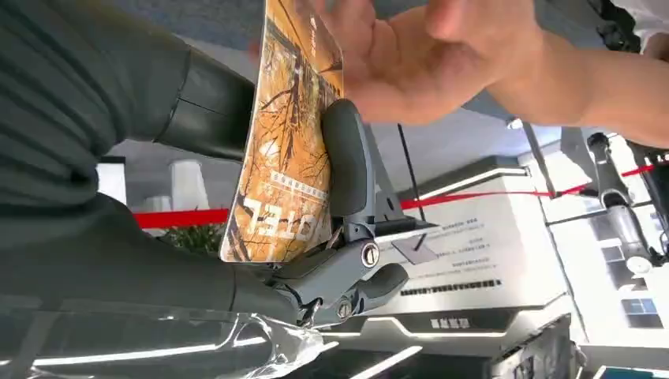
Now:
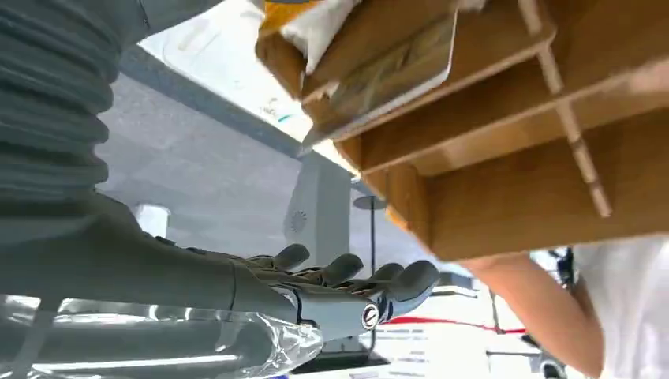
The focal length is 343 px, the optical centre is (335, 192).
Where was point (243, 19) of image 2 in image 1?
out of view
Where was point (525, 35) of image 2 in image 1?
out of view
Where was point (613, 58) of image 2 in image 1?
out of view
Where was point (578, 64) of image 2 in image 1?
out of view
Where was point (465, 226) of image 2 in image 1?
out of view
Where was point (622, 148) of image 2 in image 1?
out of view
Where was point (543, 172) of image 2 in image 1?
out of view
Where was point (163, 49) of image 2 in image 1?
out of view
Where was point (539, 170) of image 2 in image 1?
out of view
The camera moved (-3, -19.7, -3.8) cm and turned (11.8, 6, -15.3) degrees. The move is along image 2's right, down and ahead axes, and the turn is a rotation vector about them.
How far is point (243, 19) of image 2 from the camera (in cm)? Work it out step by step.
Same point in image 1: out of view, so can't triangulate
Estimated depth ≈ 18.6 cm
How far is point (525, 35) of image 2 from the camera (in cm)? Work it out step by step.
Same point in image 1: out of view, so can't triangulate
Estimated depth ≈ 12.2 cm
